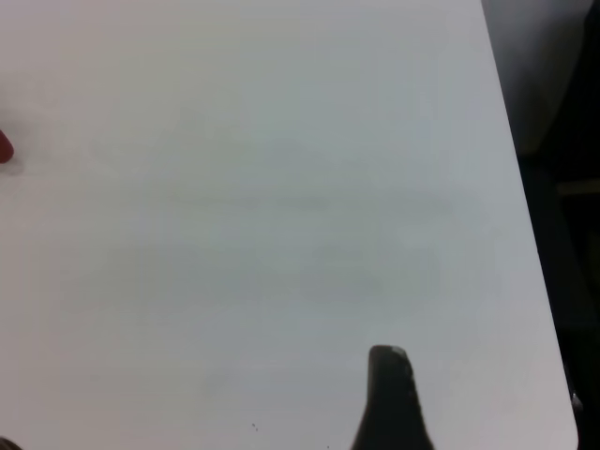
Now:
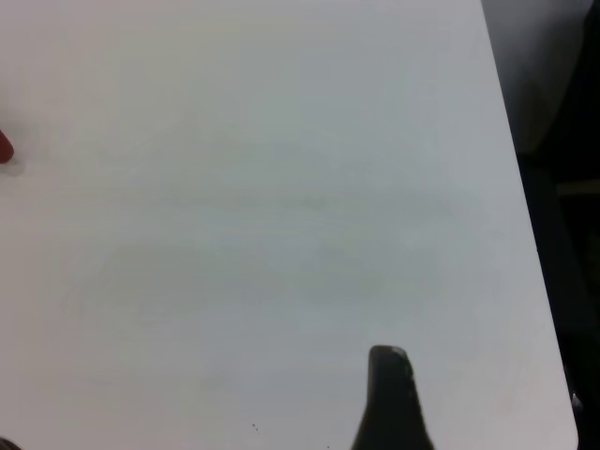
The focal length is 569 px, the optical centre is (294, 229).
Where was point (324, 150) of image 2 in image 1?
[324, 150]
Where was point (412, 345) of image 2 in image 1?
[411, 344]
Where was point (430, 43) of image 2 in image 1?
[430, 43]
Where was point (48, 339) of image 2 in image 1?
[47, 339]
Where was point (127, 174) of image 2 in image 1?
[126, 174]
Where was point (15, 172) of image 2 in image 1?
[15, 173]
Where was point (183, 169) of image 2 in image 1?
[182, 169]
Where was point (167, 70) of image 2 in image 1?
[167, 70]
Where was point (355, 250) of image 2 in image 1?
[355, 250]
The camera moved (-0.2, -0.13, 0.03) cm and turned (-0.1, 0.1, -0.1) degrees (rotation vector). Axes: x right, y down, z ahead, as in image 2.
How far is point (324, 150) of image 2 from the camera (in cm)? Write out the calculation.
In image 1: (324, 150)
Lens distortion: small
Corrected for the turn = (324, 150) rotated by (0.1, -0.1, 0.1) degrees = (323, 149)
Disparity in x = 323 - 324 = -1 px, too small to triangulate
Estimated depth ~ 58.2 cm
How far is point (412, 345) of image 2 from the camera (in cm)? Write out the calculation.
In image 1: (411, 344)
Lens distortion: small
Corrected for the turn = (411, 344) rotated by (0.1, -0.1, 0.1) degrees = (410, 343)
Disparity in x = 410 - 412 = -2 px, too small to triangulate
Estimated depth ~ 48.5 cm
